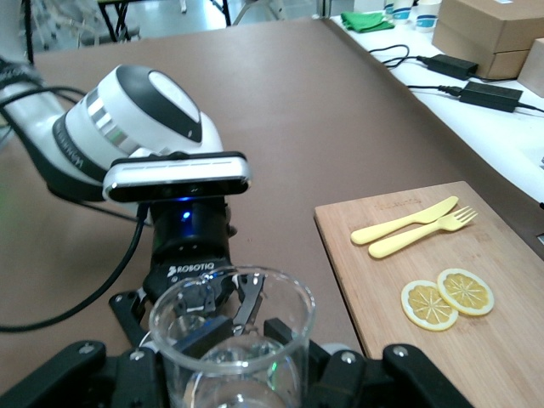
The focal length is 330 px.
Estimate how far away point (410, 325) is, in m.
0.341
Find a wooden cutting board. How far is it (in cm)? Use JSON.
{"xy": [490, 354], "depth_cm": 31.5}
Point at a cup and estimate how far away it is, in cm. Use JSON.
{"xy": [231, 327], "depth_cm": 14.7}
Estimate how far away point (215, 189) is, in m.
0.261
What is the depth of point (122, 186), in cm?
24.5
